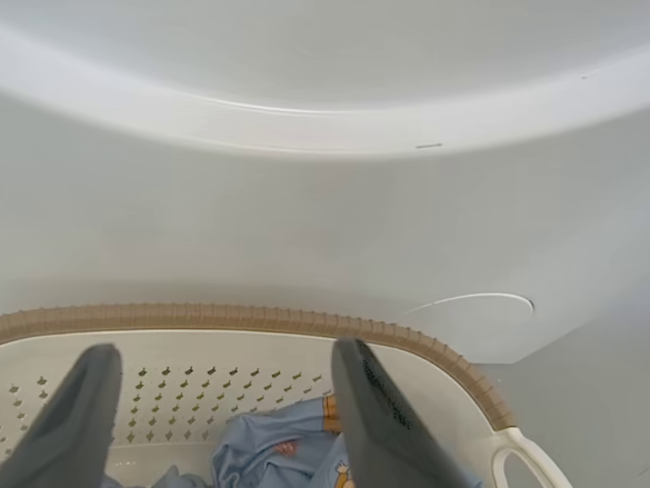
At what distance from the camera does pixel (461, 108) appear? Roughly is fine.
23 cm
Estimate how far pixel (191, 66) lies from pixel (506, 225) in the physical scene. Roughly is fine.
18 cm
Check whether the distance from the camera to pixel (335, 262) exceeds 20 cm.
yes
